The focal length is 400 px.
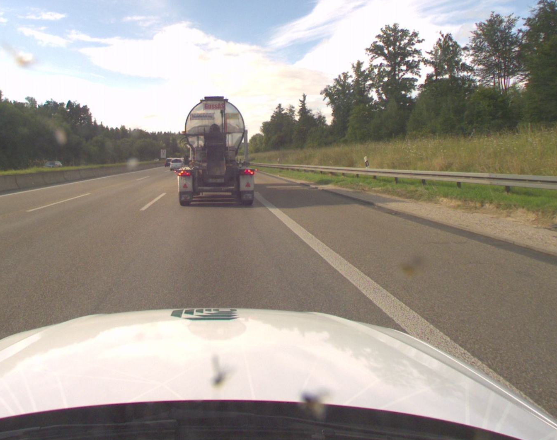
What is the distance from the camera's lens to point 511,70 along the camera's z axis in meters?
86.9

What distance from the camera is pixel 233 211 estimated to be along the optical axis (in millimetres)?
11398

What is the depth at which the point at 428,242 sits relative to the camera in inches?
308

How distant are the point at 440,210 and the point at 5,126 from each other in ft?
216

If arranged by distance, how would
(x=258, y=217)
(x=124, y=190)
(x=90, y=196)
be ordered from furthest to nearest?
(x=124, y=190)
(x=90, y=196)
(x=258, y=217)

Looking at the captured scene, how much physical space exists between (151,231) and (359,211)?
598 cm

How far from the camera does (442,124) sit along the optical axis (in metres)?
60.7

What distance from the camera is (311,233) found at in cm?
834

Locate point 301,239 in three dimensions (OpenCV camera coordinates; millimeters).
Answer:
(341, 316, 7647)

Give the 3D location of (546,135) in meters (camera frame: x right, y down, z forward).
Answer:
(8.98, -3.02, 15.74)

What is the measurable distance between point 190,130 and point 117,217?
13.2 ft

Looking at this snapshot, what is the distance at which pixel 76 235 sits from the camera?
765 centimetres

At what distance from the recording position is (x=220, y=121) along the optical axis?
1282 centimetres

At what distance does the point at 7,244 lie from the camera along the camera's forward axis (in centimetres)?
665

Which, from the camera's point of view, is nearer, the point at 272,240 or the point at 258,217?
the point at 272,240

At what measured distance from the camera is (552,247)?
293 inches

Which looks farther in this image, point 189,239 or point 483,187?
point 483,187

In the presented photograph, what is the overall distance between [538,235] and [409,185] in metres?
8.31

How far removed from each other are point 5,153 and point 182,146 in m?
59.0

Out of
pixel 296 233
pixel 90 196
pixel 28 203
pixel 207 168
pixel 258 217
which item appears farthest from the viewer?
pixel 90 196

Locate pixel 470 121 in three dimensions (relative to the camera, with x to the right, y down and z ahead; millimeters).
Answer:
(24638, -13311, 58059)

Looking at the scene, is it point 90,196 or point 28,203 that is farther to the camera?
point 90,196

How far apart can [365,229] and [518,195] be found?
5216 mm
